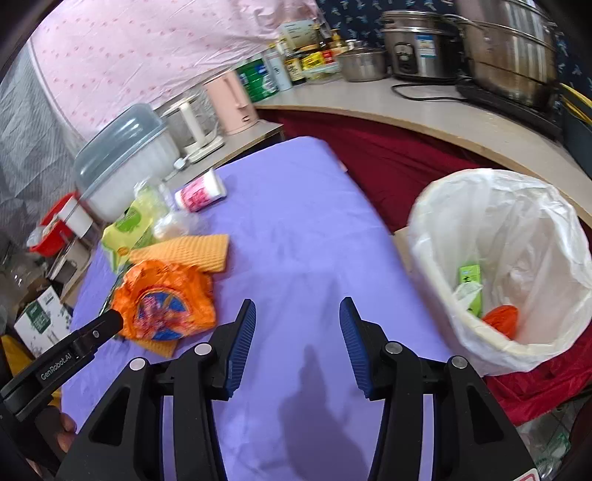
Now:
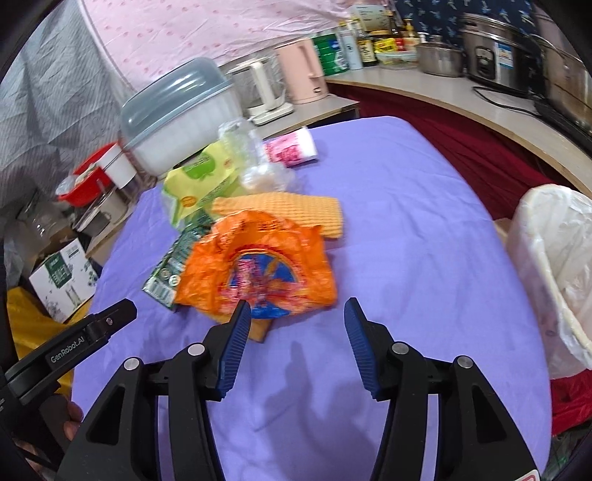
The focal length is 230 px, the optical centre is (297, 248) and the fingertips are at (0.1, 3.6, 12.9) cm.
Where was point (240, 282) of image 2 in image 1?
[146, 315]
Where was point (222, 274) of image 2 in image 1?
[132, 310]
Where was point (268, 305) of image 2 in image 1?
[166, 330]
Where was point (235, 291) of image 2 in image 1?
[142, 321]
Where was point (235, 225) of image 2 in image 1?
[137, 273]
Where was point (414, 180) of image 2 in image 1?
[305, 202]
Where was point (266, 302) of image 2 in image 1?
[164, 328]
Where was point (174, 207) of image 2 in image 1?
[112, 257]
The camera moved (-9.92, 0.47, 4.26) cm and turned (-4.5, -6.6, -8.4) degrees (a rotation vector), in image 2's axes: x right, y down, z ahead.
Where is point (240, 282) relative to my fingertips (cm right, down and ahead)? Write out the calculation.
In image 1: (146, 315)
Lens distortion: too large to triangulate
Depth by eye ≈ 17.5 cm
Right of the camera ≈ -4.5 cm
Down from the camera ≈ 2.7 cm
From the fingertips = (right, down, depth) - fingertips = (-4.5, 2.7, 17.5) - (0.1, 3.6, 12.9) = (-4.6, -0.9, 4.6) cm
Would the fingertips close on that exact spot? no
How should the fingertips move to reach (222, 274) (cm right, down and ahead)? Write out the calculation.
In image 1: (132, 310)
Lens distortion: too large to triangulate
Depth by eye ≈ 17.0 cm
Right of the camera ≈ -5.8 cm
Down from the camera ≈ 2.0 cm
From the fingertips = (right, down, depth) - fingertips = (-5.8, 2.0, 17.0) - (0.1, 3.6, 12.9) = (-5.9, -1.6, 4.1) cm
Would the fingertips close on that exact spot? no
